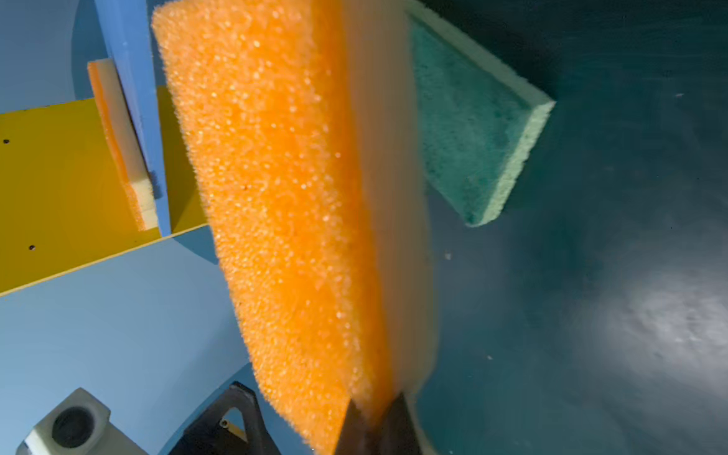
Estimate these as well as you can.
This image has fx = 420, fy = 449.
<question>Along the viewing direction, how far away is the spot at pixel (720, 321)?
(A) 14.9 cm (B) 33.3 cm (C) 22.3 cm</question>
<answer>(A)</answer>
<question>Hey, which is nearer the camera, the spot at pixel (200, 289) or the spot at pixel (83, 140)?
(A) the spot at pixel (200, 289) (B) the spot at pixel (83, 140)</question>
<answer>(B)</answer>
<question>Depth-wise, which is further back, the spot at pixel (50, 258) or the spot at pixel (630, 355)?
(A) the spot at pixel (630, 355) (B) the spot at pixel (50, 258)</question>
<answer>(B)</answer>
